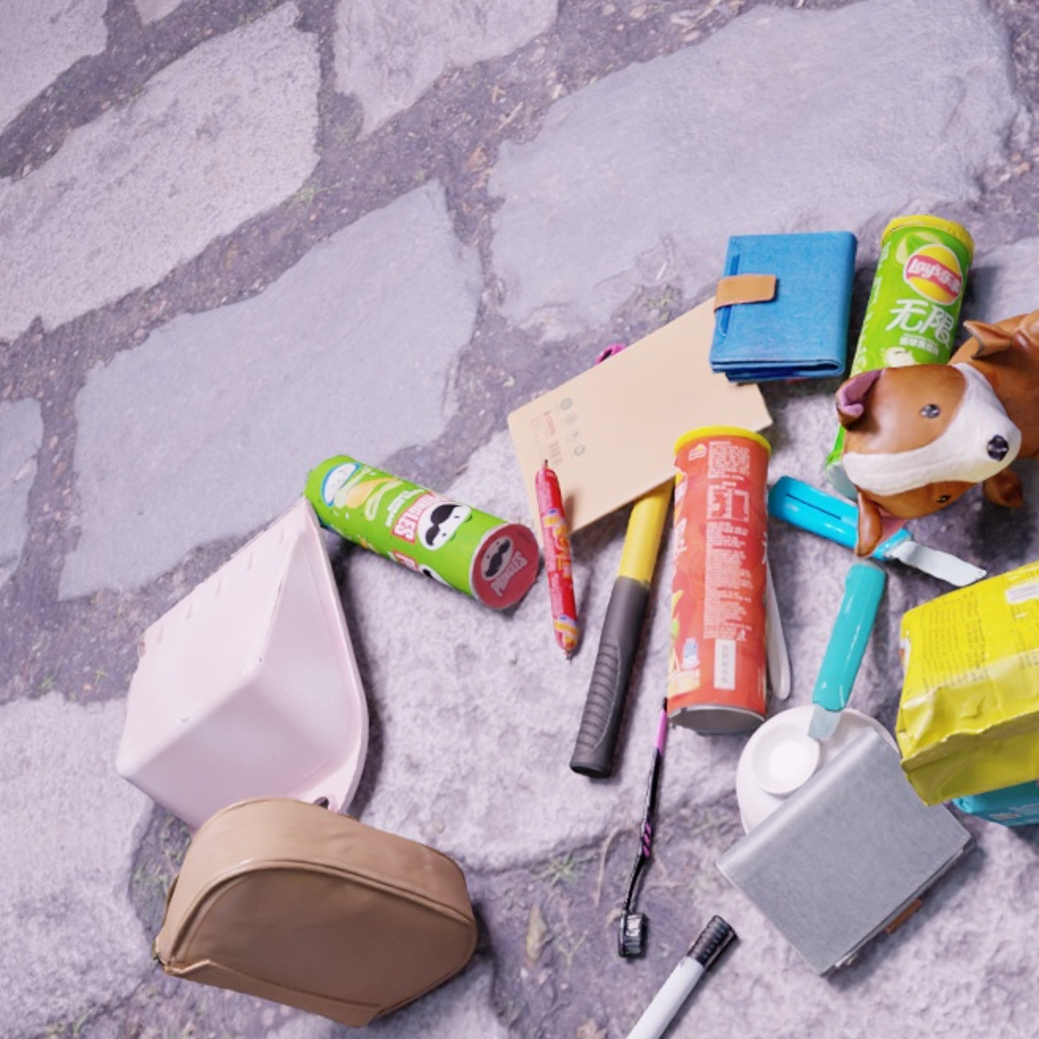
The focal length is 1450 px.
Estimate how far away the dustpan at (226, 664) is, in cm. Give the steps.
Edge pixels: (304, 498), (304, 802)
Actual size across the line of sight ≈ 25.2 cm
Apparent size = 802 - 498 = 304 px
Distance from the camera = focal length * actual size / apparent size = 1450 * 25.2 / 304 = 120.2 cm
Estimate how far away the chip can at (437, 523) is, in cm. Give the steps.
Edge pixels: (308, 474), (535, 582)
Actual size across the line of sight ≈ 21.0 cm
Apparent size = sqrt((535 - 308)^2 + (582 - 474)^2) = 251 px
Distance from the camera = focal length * actual size / apparent size = 1450 * 21.0 / 251 = 121.3 cm
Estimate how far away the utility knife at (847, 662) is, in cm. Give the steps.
Edge pixels: (871, 561), (816, 740)
Actual size across the line of sight ≈ 12.5 cm
Apparent size = sqrt((871 - 816)^2 + (740 - 561)^2) = 187 px
Distance from the camera = focal length * actual size / apparent size = 1450 * 12.5 / 187 = 96.9 cm
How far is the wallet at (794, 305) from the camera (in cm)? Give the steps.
Edge pixels: (783, 234), (783, 379)
Actual size across the line of sight ≈ 11.2 cm
Apparent size = 379 - 234 = 145 px
Distance from the camera = focal length * actual size / apparent size = 1450 * 11.2 / 145 = 112.0 cm
